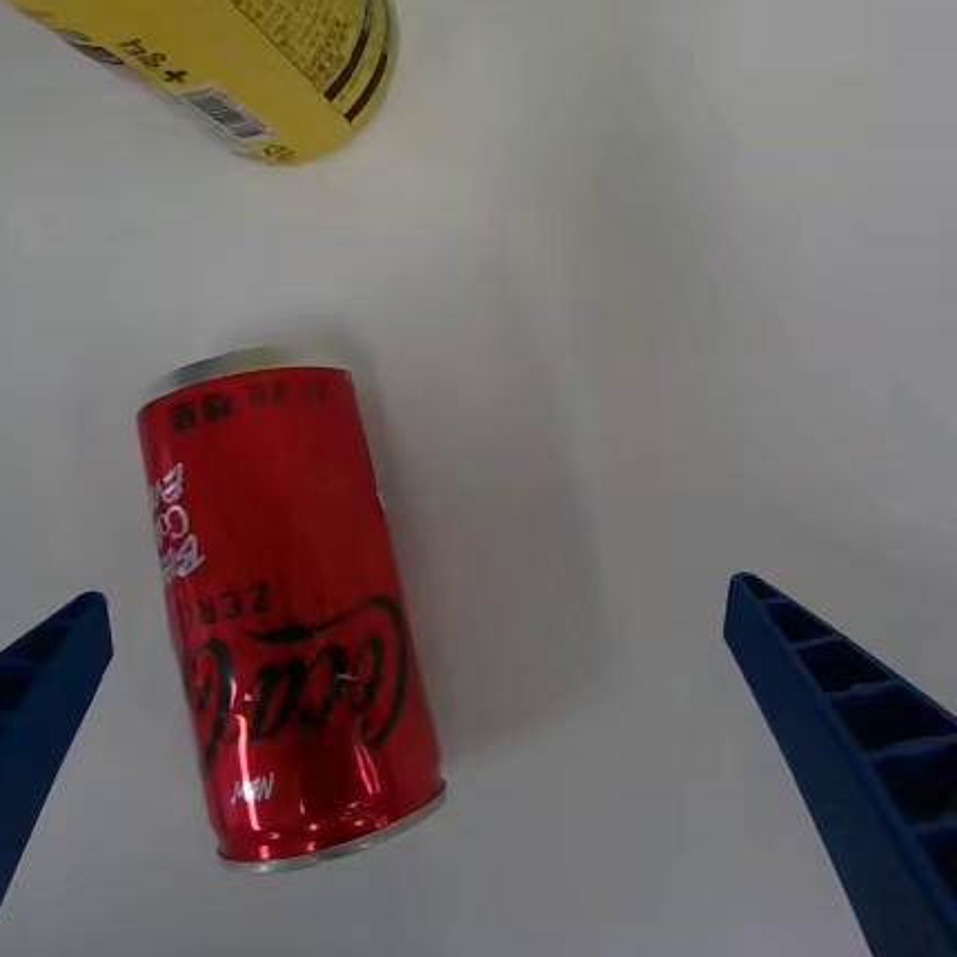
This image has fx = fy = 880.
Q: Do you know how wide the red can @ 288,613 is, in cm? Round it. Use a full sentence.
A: The width across the red can @ 288,613 works out to 5 cm.
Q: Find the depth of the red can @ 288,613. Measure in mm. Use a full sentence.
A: The distance from the camera to the red can @ 288,613 is 178 mm.
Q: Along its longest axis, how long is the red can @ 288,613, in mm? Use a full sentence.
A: The longest side of the red can @ 288,613 is approximately 104 mm.
